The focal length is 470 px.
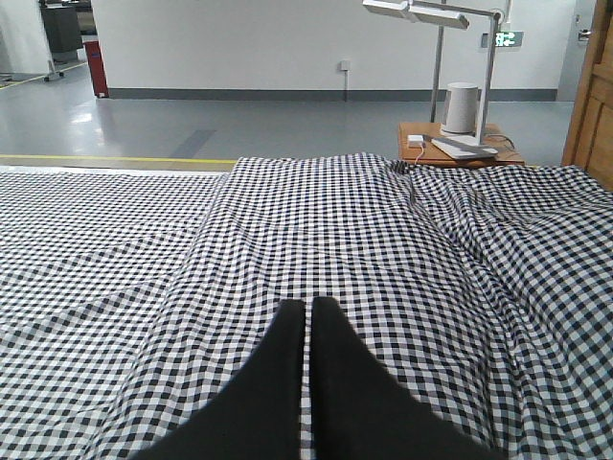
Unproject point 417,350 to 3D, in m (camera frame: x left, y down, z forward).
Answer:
(-0.149, 0.182, 0.642)

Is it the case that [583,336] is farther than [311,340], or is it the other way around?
[583,336]

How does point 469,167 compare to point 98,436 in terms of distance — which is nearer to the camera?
point 98,436

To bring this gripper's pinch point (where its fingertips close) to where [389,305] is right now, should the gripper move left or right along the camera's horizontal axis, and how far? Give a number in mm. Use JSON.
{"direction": "right", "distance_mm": 128}

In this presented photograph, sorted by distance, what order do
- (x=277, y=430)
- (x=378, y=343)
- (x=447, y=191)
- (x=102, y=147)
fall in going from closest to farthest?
(x=277, y=430)
(x=378, y=343)
(x=447, y=191)
(x=102, y=147)

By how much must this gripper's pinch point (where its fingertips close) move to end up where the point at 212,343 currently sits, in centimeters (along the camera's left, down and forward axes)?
(13.3, 15.2, 55.3)

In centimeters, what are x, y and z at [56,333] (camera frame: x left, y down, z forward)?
(43.8, 20.7, 83.8)

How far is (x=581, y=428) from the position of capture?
0.59 metres

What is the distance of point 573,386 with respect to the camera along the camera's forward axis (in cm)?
64.5

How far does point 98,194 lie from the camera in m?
1.41

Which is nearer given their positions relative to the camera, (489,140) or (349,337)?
(349,337)

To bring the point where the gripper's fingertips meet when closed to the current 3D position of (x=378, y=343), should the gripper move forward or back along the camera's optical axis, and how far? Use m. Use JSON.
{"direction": "forward", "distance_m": 0.529}

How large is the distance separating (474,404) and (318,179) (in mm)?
746

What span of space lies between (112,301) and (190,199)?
1.637ft

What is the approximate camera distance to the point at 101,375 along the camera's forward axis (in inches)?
29.28

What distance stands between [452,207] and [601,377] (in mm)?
575

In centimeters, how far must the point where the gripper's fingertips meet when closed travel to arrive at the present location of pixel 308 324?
48.7

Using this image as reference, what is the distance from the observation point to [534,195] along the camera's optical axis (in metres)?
1.24

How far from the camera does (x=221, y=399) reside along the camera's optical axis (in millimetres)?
72

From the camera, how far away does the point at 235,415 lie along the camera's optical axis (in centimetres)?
6.8

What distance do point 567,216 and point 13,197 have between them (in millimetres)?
1422

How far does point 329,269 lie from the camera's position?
842 millimetres

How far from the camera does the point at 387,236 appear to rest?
37.36 inches

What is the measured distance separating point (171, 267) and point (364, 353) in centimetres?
97.4

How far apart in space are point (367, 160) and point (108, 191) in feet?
2.54

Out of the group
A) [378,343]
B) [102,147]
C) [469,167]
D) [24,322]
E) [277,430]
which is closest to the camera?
[277,430]

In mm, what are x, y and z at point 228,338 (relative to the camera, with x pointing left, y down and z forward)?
(112, 178, 684)
